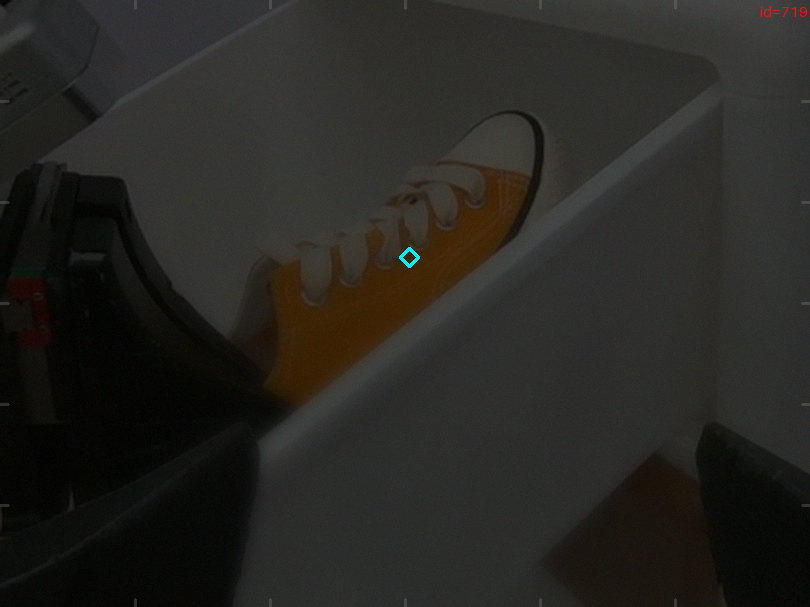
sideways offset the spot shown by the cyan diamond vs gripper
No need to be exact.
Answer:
Left: 0.03 m.
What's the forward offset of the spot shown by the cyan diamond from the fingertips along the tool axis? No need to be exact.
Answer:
0.14 m.
